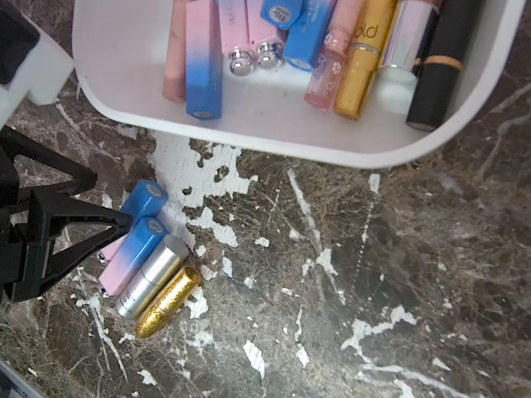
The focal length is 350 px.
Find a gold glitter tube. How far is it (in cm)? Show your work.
Position in the image: (186, 280)
Edges: (138, 338), (195, 269)
Span in pixels = √((195 - 138)² + (338 - 269)²) = 89 px
Physical span ≈ 7.3 cm
Depth = focal length · physical span / span in pixels = 350 · 7.3 / 89 = 28.7 cm
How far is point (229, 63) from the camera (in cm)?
25.3
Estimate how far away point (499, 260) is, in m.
0.196
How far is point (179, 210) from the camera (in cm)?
28.1
